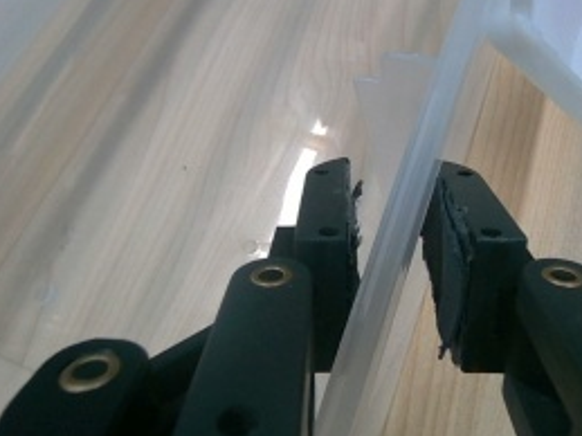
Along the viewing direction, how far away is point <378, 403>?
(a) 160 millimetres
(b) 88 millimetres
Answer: (a)
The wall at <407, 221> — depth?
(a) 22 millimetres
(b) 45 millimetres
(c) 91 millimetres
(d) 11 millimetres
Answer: (c)
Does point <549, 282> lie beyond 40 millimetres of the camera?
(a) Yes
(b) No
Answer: (a)
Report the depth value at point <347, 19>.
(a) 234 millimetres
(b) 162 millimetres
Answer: (a)
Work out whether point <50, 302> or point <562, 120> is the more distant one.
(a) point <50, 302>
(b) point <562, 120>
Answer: (a)
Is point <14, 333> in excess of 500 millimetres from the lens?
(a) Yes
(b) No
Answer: (b)
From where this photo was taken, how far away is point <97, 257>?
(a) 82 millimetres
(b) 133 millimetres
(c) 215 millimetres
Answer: (c)
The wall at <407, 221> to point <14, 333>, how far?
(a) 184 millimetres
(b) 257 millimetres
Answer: (a)
